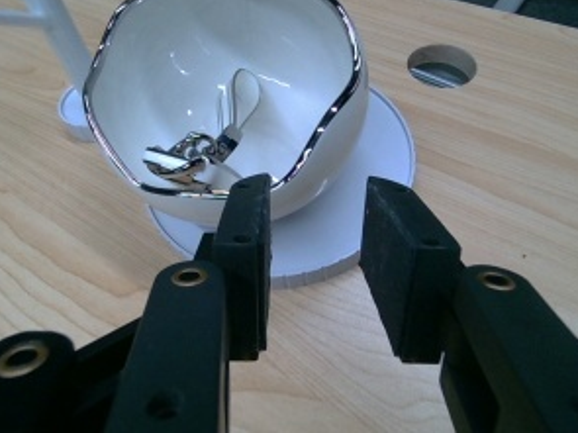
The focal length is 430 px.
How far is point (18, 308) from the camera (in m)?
0.237
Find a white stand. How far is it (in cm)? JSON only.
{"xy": [46, 16], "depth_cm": 24.6}
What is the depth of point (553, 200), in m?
0.244
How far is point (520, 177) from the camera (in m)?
0.255
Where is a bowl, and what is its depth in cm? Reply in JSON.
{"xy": [224, 93], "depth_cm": 24.9}
